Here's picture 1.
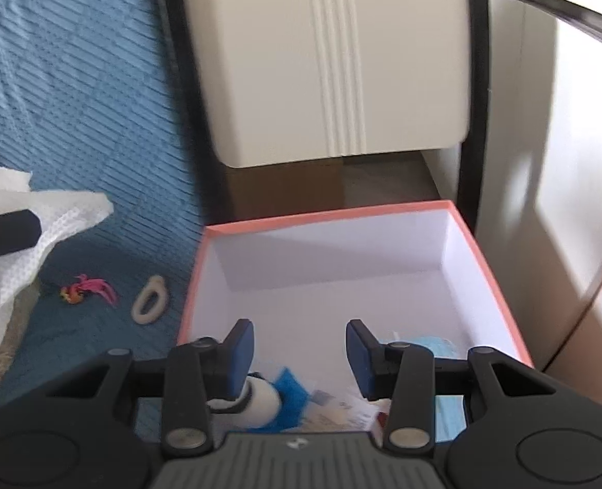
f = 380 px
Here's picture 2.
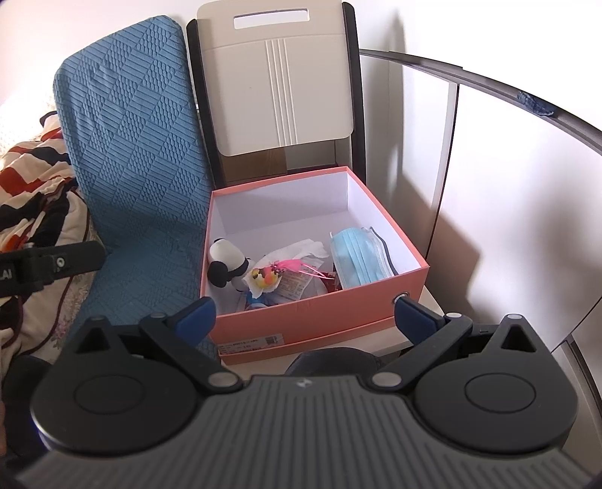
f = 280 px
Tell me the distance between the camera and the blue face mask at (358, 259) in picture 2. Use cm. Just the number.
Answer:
47.0
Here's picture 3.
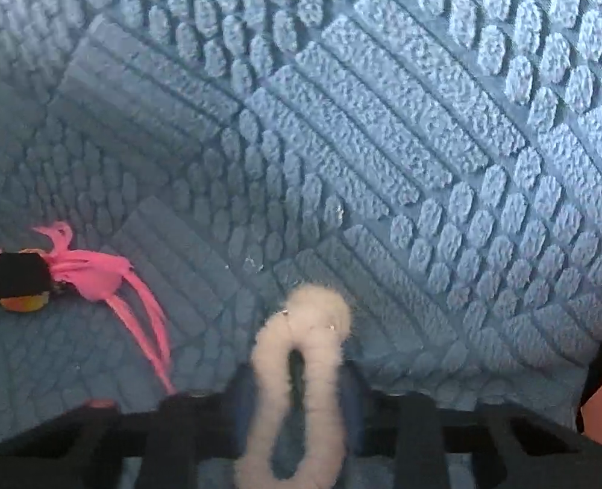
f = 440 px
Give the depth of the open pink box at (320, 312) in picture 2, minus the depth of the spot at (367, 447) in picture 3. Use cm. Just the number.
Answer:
25.2
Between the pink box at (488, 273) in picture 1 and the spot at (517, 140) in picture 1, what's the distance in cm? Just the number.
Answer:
31.3
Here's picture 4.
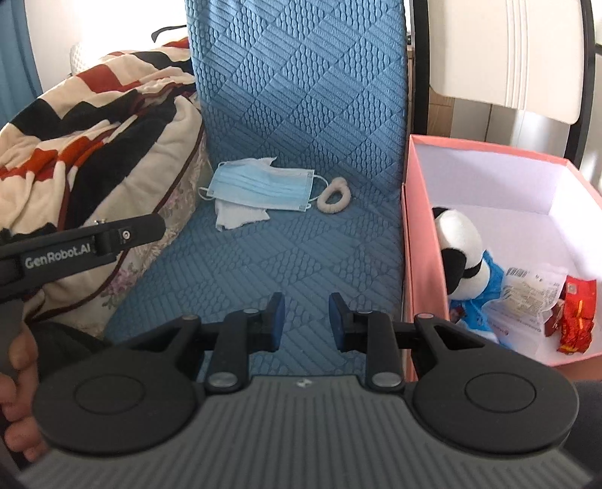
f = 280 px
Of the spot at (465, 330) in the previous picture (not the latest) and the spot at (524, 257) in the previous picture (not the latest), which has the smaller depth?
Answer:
spot at (524, 257) in the previous picture (not the latest)
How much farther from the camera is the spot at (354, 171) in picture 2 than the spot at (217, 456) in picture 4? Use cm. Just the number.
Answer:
60.0
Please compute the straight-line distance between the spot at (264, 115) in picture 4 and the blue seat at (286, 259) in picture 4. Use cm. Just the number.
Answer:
24.8
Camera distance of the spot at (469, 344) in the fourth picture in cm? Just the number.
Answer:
6.6
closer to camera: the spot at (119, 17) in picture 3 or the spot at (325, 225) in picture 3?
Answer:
spot at (119, 17) in picture 3
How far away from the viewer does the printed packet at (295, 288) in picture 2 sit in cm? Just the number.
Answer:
41.4
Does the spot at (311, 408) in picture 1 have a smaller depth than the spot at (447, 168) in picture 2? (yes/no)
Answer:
yes
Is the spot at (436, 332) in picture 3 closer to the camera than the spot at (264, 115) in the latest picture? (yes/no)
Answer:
yes
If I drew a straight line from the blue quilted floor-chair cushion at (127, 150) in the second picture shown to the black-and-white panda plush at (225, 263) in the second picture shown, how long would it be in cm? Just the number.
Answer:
37.3
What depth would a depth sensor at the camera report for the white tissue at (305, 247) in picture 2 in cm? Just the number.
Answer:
49.3
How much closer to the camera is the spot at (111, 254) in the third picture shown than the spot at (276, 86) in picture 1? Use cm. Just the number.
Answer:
18.4
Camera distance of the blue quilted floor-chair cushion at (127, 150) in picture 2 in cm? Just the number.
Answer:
51.1
